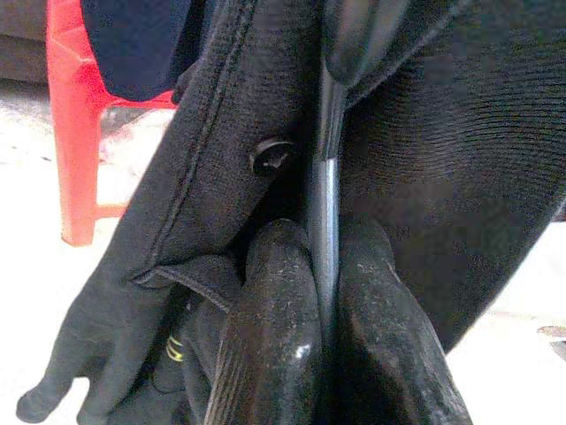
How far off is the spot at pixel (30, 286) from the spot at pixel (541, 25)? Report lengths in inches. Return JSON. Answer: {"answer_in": 31.6}
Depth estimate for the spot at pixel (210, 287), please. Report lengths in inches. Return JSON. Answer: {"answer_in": 3.7}
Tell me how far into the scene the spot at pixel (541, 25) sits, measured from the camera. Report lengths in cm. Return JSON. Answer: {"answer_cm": 6.9}
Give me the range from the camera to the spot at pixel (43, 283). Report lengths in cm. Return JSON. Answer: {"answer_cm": 66.3}
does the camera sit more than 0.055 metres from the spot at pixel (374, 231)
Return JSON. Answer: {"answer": true}
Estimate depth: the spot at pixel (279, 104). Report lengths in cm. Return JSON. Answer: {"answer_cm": 7.4}
